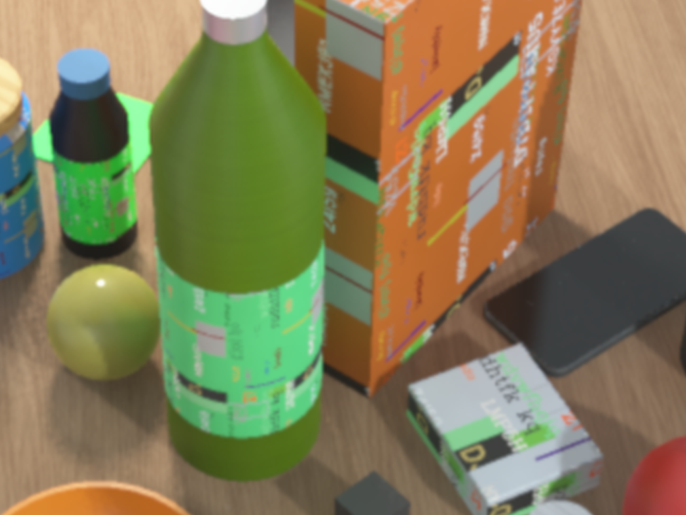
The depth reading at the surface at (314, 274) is 1.037 meters.
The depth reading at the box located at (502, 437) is 1.114 meters.
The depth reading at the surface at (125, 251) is 1.246 meters.
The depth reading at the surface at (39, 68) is 1.363 meters.
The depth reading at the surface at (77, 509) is 1.072 meters.
